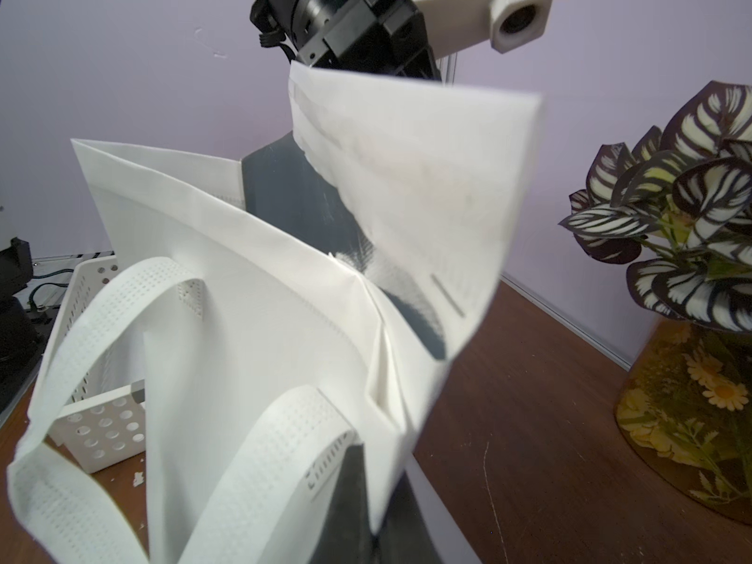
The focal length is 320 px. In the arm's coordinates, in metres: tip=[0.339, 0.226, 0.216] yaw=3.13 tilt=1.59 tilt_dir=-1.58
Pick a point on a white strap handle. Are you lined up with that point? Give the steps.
White strap handle: pixel (298, 419)
Where the gripper would land if lowered vertically: (361, 464)
Gap right in the picture ≈ -0.018 m
Gap up in the picture ≈ 0.002 m
Picture right, in the arm's axes = (cos(yaw), sin(yaw)) = (cos(3.13), sin(3.13)) = (-1.000, 0.012)
Picture up, in the arm's axes = (-sin(yaw), cos(yaw)) = (-0.012, -1.000)
Move = gap right * picture right + gap up * picture up = -0.018 * (-1.000, 0.012) + 0.002 * (-0.012, -1.000) = (0.018, -0.002) m
New position = tip + move = (0.339, 0.226) + (0.018, -0.002) = (0.357, 0.224) m
Length of the move = sqrt(0.018^2 + (-0.002)^2) = 0.018 m
Lined up (within 0.02 m)? 0.018 < 0.02, so yes
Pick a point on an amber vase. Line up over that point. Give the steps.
Amber vase: pixel (705, 408)
Where the gripper would land if lowered vertically: (361, 464)
Gap right in the picture ≈ 0.282 m
Gap up in the picture ≈ 0.130 m
Picture right, in the arm's axes = (cos(yaw), sin(yaw)) = (cos(3.13), sin(3.13)) = (-1.000, 0.012)
Picture up, in the arm's axes = (-sin(yaw), cos(yaw)) = (-0.012, -1.000)
Move = gap right * picture right + gap up * picture up = 0.282 * (-1.000, 0.012) + 0.130 * (-0.012, -1.000) = (-0.284, -0.127) m
New position = tip + move = (0.339, 0.226) + (-0.284, -0.127) = (0.055, 0.099) m
Length of the move = sqrt((-0.284)^2 + (-0.127)^2) = 0.311 m
Lined up before the move (within 0.02 m)? 0.311 >= 0.02, so no
